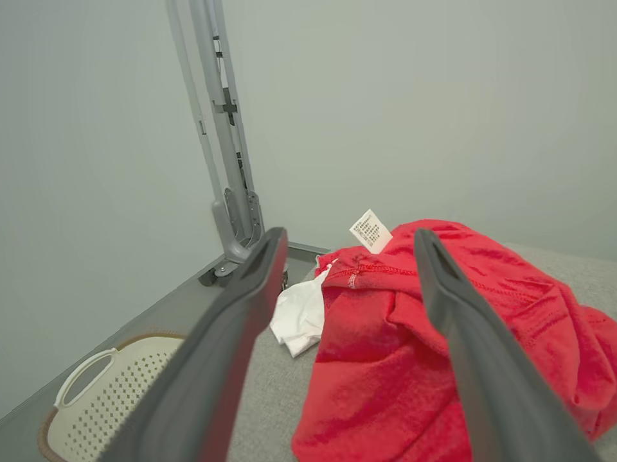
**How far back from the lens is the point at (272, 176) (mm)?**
939

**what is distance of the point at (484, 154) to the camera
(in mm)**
617

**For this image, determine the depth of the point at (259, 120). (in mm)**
865

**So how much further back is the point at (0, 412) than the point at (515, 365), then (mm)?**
511

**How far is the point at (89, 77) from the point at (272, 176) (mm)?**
471

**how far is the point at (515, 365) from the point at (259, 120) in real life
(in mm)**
888

